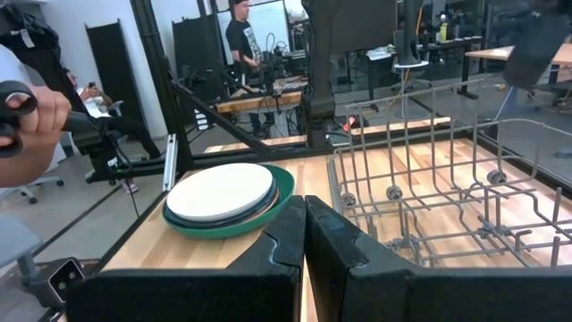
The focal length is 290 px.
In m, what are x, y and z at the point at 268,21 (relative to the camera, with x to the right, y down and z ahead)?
(-0.179, -1.532, 3.264)

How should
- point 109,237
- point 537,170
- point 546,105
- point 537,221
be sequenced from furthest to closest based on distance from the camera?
point 546,105, point 109,237, point 537,170, point 537,221

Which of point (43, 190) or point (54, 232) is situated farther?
point (43, 190)

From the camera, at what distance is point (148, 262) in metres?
0.443

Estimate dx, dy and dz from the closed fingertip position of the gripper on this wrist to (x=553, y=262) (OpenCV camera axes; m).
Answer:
(0.279, 0.093, 0.203)

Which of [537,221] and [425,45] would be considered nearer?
[537,221]

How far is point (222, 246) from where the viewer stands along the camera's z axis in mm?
455

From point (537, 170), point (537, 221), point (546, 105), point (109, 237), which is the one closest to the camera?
point (537, 221)

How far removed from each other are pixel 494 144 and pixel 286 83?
1.782 meters

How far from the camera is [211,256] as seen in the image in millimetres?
438

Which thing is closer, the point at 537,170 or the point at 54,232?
the point at 537,170

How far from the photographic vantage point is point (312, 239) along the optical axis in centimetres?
8.7

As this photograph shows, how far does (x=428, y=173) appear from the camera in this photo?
1.883 feet

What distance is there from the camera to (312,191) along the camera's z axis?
578mm

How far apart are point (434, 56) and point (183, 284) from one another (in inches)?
172.30

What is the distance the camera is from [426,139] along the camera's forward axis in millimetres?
722

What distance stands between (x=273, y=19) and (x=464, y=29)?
2358 mm

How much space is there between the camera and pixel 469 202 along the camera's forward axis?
1.467 ft

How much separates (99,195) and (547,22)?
11.198ft

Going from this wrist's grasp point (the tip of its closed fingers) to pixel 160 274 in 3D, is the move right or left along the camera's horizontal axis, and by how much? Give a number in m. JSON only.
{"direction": "left", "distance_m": 0.026}

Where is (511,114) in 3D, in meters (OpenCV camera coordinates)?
(2.444, -0.472, 3.113)

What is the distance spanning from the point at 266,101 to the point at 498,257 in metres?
1.759

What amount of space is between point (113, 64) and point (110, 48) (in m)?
0.184

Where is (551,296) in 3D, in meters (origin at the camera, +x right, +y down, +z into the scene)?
(0.033, 0.017, 0.036)

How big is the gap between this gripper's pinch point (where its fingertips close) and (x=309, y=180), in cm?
52.1

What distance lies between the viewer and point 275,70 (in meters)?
2.386

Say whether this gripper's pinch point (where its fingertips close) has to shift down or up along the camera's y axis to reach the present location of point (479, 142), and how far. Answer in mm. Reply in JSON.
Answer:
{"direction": "up", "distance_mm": 56}
